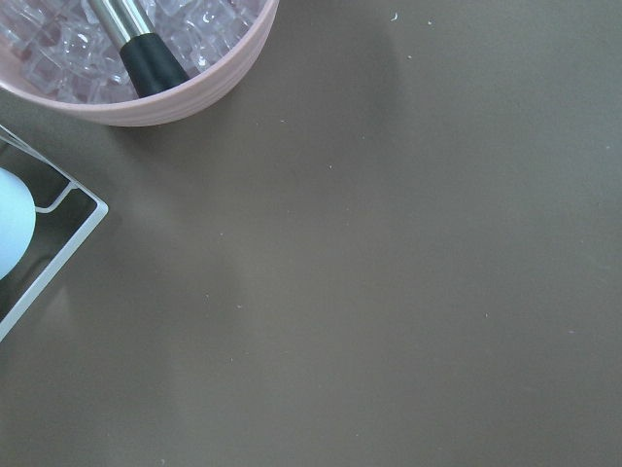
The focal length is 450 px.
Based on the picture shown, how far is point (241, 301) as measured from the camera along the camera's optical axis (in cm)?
31.1

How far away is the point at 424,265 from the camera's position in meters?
0.315

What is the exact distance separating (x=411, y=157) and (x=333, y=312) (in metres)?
0.124

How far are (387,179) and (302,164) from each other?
0.201 feet

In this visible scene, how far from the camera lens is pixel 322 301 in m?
0.311

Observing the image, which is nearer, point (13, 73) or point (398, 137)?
point (13, 73)

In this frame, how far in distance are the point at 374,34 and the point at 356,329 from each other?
218 mm

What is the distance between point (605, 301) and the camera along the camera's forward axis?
311mm

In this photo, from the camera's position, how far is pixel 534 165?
325 millimetres

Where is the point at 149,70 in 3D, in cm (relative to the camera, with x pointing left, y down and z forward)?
(8.8, -9.0, 24.4)

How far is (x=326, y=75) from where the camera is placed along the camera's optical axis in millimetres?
335

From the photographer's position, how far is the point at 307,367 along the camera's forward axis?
305 mm

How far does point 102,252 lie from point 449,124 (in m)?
0.264

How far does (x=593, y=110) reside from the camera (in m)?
0.331

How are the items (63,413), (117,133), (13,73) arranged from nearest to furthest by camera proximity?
(13,73), (63,413), (117,133)

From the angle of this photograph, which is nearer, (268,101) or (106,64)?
(106,64)

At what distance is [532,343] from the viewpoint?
30.7 cm

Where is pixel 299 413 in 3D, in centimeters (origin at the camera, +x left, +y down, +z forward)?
(0.8, 11.8, 30.0)

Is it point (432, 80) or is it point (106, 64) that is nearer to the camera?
point (106, 64)

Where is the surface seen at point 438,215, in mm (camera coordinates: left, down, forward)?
(-90, -15, 320)

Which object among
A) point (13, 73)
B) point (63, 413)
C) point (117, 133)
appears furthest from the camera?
point (117, 133)

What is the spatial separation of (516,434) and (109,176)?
0.331 meters

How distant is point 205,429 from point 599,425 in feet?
0.859
